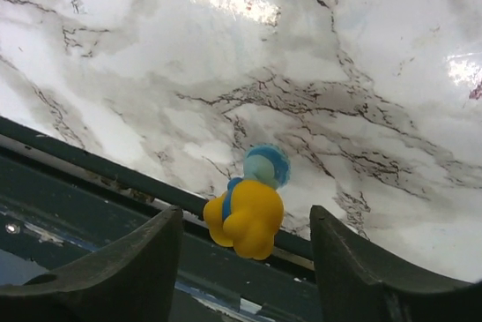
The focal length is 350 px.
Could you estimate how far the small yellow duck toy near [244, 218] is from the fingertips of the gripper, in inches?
0.7 in
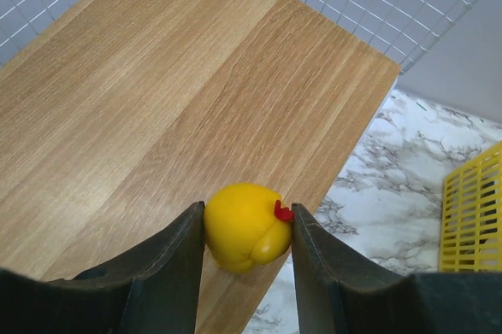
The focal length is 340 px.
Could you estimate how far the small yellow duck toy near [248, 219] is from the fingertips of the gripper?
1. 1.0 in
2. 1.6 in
1. 1.0 in
